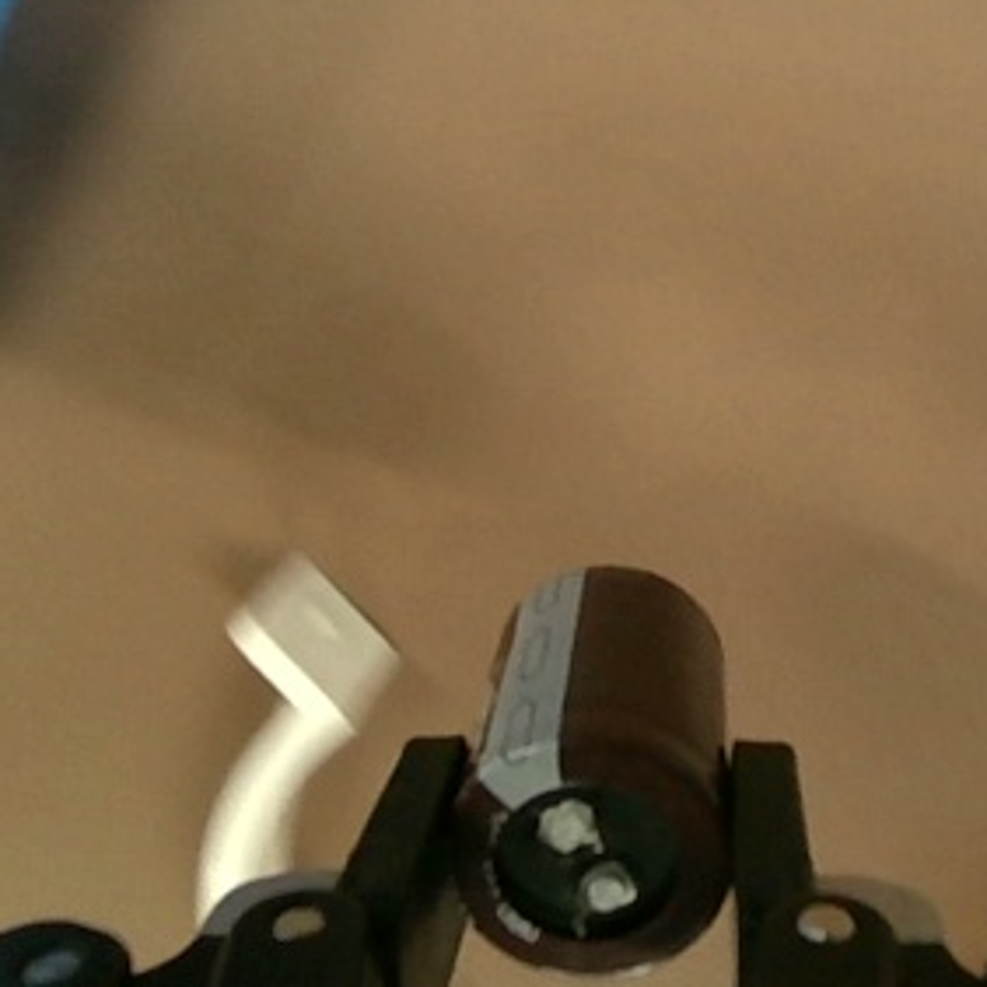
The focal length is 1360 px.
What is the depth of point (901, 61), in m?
0.22
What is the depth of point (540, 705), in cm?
14.9
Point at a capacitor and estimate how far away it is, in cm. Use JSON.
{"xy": [600, 764], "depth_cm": 14.1}
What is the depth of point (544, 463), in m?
0.25
